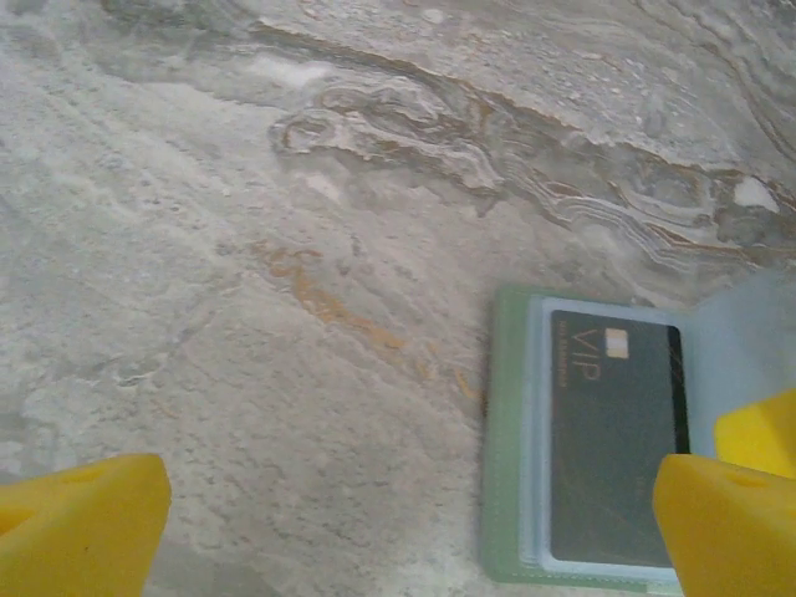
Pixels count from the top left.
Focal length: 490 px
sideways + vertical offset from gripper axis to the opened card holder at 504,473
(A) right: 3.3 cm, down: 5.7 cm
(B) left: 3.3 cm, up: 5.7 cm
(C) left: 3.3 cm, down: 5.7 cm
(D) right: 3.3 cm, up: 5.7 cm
A
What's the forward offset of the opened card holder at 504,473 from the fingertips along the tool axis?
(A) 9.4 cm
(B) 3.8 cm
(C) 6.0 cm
C
